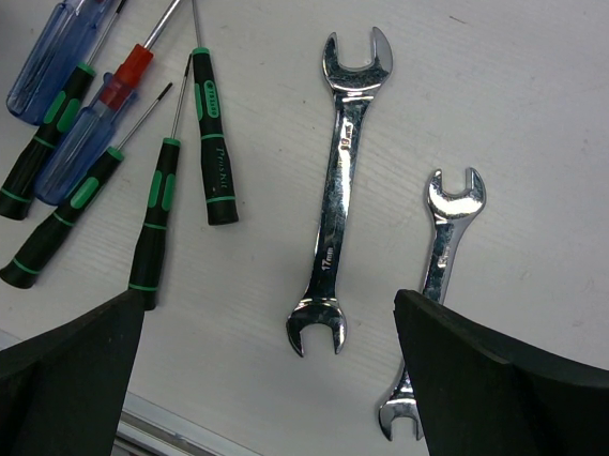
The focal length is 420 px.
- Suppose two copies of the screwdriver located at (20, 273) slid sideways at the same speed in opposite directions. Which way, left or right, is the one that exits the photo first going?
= left
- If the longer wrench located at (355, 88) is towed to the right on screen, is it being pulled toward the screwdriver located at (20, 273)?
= no
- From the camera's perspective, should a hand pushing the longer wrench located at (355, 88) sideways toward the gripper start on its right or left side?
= right
